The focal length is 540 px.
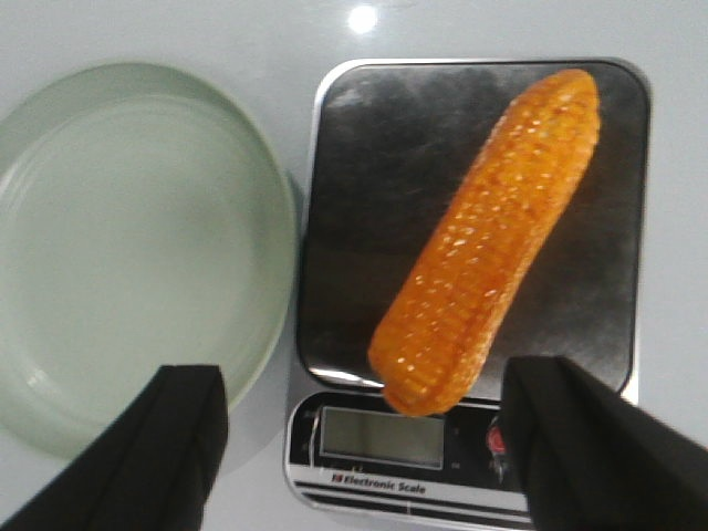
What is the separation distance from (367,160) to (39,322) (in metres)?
0.20

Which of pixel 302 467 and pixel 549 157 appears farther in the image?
pixel 302 467

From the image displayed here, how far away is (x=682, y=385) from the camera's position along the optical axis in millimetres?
246

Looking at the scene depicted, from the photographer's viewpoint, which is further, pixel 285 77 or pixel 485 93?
pixel 285 77

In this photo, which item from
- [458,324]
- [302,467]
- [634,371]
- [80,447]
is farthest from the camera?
[80,447]

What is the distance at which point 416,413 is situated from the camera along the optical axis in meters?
0.20

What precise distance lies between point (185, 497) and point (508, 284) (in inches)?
5.40

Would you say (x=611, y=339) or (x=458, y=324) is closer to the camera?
(x=458, y=324)

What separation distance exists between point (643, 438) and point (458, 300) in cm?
10.7

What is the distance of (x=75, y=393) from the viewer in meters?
0.29

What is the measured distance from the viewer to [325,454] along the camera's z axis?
249mm

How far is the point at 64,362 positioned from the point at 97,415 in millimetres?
36

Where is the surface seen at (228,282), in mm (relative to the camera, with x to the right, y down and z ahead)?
(-64, 16, 283)

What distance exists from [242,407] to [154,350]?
0.183 feet

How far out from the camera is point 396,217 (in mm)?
238

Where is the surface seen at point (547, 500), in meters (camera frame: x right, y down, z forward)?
(0.033, 0.041, 0.091)

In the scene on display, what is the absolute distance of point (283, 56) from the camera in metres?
0.29

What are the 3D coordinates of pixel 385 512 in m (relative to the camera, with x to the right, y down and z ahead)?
(0.015, 0.116, 0.244)

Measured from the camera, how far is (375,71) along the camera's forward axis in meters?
0.25

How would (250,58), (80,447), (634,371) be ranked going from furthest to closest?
(250,58) > (80,447) > (634,371)

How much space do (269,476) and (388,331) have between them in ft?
0.42

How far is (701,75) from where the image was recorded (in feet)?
0.84

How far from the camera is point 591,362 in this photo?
0.717 ft
